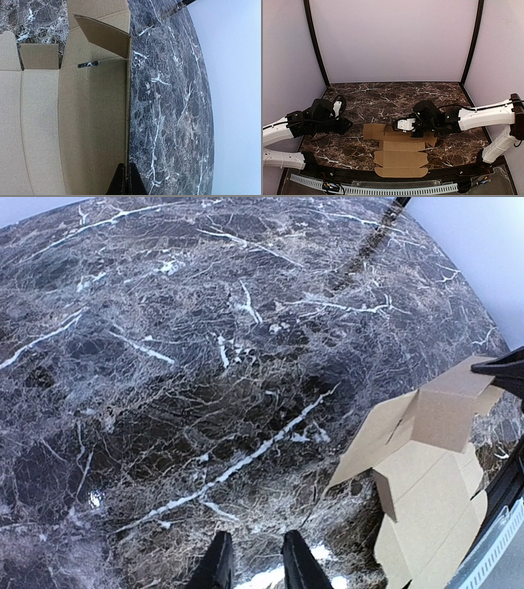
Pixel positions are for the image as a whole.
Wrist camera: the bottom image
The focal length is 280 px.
For the fingers to line up with the cardboard at (x=426, y=466), the hand should shift 0.21 m right.
As far as I can tell, the cardboard at (x=426, y=466) is 0.29 m from the camera.
